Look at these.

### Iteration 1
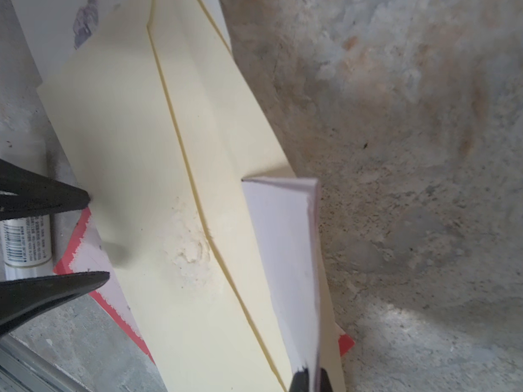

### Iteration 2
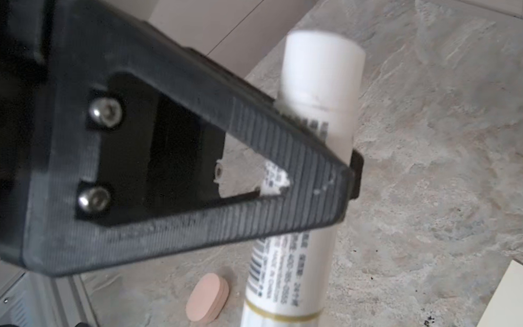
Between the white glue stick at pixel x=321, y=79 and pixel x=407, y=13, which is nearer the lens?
white glue stick at pixel x=321, y=79
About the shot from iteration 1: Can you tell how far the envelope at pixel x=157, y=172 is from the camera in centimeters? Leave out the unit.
16.2
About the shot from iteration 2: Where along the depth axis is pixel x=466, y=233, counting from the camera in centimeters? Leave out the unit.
35.5
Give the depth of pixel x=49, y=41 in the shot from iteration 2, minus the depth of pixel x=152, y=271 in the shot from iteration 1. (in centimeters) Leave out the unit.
-8.0
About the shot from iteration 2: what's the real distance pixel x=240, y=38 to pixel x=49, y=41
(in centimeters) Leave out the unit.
67.7
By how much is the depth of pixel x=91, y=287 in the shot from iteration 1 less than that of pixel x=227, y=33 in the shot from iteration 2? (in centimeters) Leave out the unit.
56.2
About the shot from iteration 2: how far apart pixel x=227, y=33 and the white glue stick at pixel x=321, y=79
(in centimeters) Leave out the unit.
66.9
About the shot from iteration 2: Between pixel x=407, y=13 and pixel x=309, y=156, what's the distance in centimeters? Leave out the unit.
59.0
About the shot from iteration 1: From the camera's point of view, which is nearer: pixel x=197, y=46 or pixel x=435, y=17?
pixel x=435, y=17
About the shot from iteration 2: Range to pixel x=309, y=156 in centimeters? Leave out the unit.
9.0
